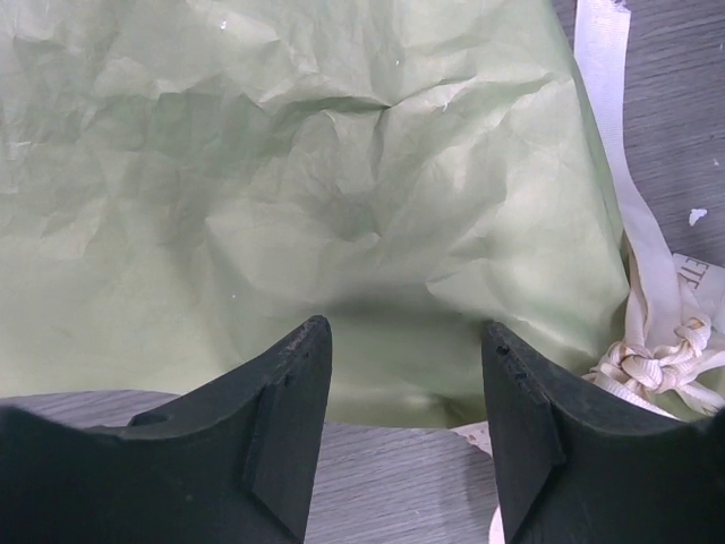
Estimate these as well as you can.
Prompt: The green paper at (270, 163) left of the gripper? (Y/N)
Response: Y

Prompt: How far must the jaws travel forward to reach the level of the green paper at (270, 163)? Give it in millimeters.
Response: 34 mm

